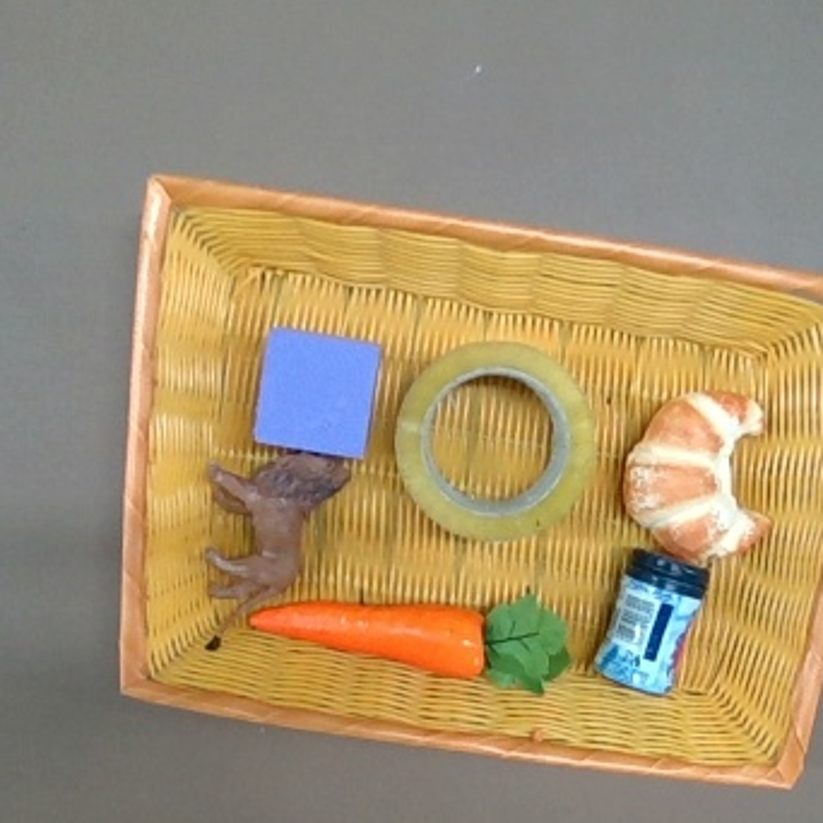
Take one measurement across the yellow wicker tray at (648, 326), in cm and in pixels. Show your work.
Real span ~ 28.6 cm
Edges: (442, 746), (517, 227)
Apparent span = sqrt((517 - 442)**2 + (746 - 227)**2) = 524 px
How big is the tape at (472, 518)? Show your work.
Real span ~ 11.6 cm
Edges: (495, 342), (495, 540)
Apparent span = 540 - 342 = 198 px
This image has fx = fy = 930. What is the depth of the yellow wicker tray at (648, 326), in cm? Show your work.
Depth = focal length * real span / apparent span = 930 * 28.6 / 524 = 50.8 cm
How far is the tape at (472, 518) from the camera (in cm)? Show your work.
Depth = focal length * real span / apparent span = 930 * 11.6 / 198 = 54.5 cm
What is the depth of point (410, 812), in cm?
59.6
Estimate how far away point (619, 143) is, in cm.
54.5
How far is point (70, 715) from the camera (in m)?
0.583
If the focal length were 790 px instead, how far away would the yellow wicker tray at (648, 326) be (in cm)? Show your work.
Depth = focal length * real span / apparent span = 790 * 28.6 / 524 = 43.1 cm
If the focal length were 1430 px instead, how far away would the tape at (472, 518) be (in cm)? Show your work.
Depth = focal length * real span / apparent span = 1430 * 11.6 / 198 = 83.8 cm
